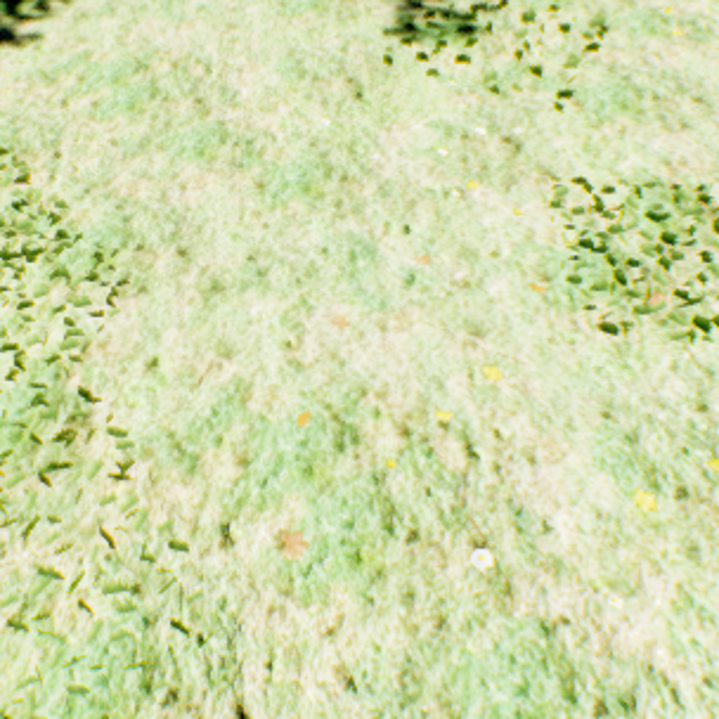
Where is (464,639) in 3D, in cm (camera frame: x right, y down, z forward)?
(38, 109, 334)

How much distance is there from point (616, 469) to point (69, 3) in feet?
21.0

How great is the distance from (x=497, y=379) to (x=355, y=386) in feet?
2.40

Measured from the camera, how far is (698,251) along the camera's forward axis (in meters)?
4.86

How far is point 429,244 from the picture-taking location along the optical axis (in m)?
4.79

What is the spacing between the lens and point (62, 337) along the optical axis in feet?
13.7

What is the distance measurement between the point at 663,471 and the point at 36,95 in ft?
17.0

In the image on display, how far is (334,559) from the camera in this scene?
11.5 feet

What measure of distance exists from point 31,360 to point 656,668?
323 cm

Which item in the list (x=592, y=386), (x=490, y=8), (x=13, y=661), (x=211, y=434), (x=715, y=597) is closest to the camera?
(x=13, y=661)

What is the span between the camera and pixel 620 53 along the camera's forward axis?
20.8 ft

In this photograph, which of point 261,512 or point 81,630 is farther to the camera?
point 261,512

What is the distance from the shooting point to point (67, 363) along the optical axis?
13.3 ft

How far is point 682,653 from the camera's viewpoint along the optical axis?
3390mm

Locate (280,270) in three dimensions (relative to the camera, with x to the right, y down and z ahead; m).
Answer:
(-0.50, -0.56, 4.59)

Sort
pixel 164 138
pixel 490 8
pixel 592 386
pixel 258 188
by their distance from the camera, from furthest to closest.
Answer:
pixel 490 8 → pixel 164 138 → pixel 258 188 → pixel 592 386

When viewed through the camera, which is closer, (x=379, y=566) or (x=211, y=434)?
(x=379, y=566)

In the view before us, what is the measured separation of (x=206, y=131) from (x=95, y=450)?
282 centimetres

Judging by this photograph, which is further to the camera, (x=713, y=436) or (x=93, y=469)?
(x=713, y=436)

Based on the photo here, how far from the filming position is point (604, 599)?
3494 mm

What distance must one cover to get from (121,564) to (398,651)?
48.2 inches

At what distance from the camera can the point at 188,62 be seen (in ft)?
20.1

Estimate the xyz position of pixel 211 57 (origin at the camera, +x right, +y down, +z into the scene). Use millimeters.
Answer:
(-1281, -2626, 6173)
